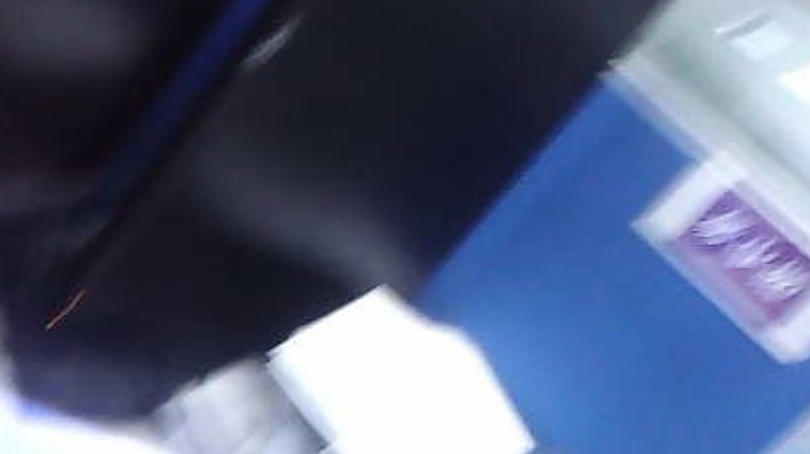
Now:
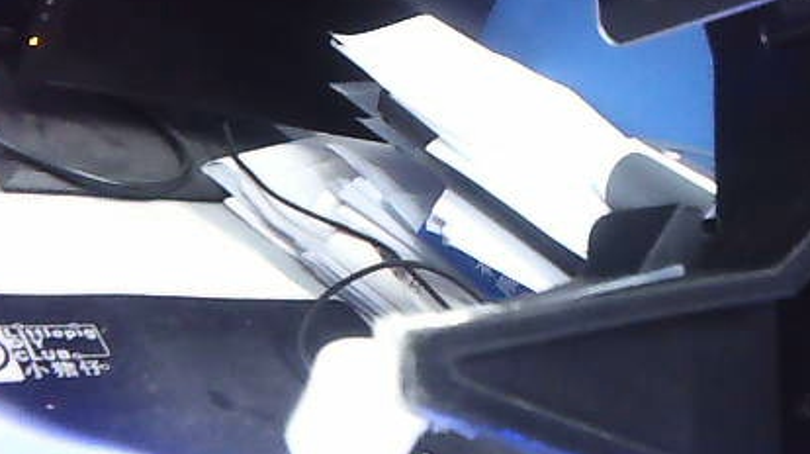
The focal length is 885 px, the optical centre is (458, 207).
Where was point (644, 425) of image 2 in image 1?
out of view
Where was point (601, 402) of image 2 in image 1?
out of view
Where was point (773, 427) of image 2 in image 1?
out of view
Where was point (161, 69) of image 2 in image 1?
[156, 322]
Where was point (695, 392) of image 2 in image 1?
out of view
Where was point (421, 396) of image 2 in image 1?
out of view
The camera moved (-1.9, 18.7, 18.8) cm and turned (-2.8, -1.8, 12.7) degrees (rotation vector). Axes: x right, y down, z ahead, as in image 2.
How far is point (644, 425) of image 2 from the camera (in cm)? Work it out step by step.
In image 1: out of view, so can't triangulate
Estimated depth: about 13.6 cm
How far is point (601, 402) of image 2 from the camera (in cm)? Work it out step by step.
In image 1: out of view, so can't triangulate
Estimated depth: about 13.3 cm
